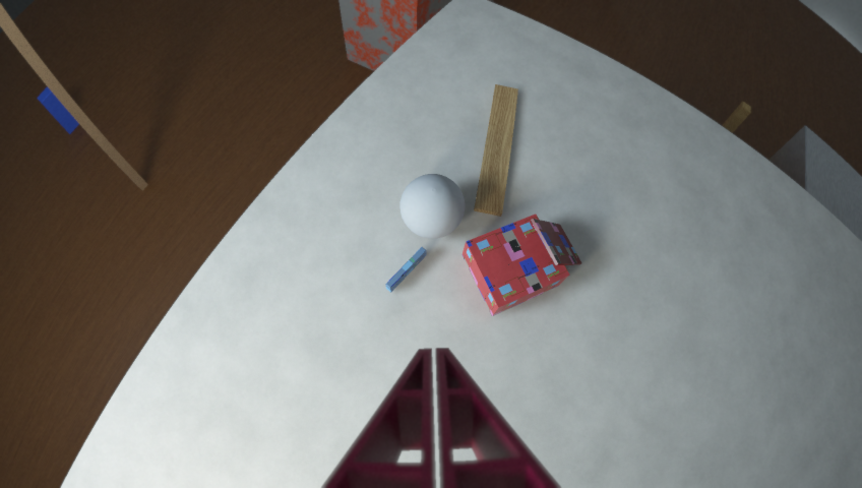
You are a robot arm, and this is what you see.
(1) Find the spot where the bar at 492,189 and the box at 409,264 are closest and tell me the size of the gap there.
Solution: 3 inches
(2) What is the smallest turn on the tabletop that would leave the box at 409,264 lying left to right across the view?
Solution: 49 deg
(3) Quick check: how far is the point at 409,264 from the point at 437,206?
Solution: 3 inches
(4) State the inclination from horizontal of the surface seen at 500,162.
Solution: 0 deg
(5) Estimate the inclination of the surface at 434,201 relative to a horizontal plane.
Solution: 20 deg
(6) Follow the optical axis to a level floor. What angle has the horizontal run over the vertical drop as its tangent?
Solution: 23 deg
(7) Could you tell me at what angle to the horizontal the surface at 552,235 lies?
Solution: 46 deg
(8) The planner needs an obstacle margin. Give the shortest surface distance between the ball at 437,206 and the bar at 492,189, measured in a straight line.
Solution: 1 inch
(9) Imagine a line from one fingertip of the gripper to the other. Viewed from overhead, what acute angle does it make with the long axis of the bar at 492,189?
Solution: 77 deg
